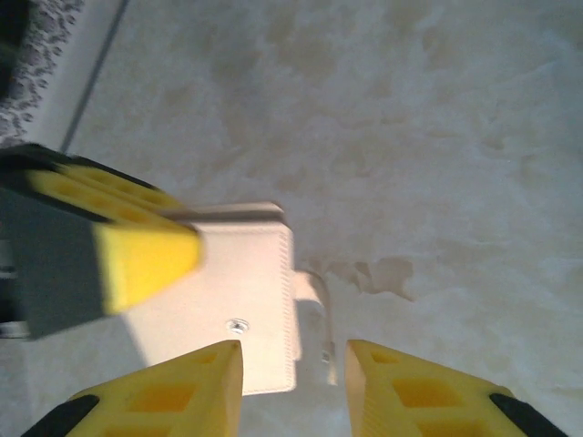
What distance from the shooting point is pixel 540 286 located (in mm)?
193

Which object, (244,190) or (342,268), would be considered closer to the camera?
(342,268)

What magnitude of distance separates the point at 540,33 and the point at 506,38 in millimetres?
19

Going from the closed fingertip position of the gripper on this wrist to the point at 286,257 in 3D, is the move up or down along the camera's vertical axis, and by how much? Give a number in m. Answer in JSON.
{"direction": "up", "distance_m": 0.021}

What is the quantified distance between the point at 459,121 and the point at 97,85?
21.23 inches

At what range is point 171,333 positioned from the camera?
0.541 ft

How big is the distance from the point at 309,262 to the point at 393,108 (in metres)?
0.13

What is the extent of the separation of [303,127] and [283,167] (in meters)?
0.04

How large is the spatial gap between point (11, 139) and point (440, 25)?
1.976 ft

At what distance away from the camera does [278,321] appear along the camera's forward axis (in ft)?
0.54

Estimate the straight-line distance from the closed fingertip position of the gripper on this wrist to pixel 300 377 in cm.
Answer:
17.0

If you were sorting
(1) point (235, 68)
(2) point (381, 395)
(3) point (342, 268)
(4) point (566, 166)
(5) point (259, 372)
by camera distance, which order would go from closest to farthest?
(2) point (381, 395) < (5) point (259, 372) < (4) point (566, 166) < (3) point (342, 268) < (1) point (235, 68)

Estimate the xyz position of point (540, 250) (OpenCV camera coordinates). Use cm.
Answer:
(13.9, 1.6, 19.7)

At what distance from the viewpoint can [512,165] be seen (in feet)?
0.71

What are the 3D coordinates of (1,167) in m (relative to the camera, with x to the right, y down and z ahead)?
(-0.108, -0.021, 0.132)

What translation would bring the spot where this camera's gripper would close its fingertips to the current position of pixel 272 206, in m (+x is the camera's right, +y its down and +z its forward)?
(-0.008, -0.042, 0.053)

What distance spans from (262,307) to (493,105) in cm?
20.0

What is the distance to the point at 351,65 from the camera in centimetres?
30.5

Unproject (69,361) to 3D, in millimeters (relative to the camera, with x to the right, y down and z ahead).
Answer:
(-241, 152, 385)

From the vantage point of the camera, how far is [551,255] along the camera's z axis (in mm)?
194

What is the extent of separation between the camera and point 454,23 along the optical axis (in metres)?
0.27

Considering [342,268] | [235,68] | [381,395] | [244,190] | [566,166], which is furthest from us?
[235,68]

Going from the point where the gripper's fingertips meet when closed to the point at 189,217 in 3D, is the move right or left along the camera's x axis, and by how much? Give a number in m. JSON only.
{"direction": "left", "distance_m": 0.042}

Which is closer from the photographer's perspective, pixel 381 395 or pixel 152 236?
pixel 381 395

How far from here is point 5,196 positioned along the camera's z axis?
0.11 m

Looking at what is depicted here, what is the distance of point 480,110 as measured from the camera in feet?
0.78

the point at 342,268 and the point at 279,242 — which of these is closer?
the point at 279,242
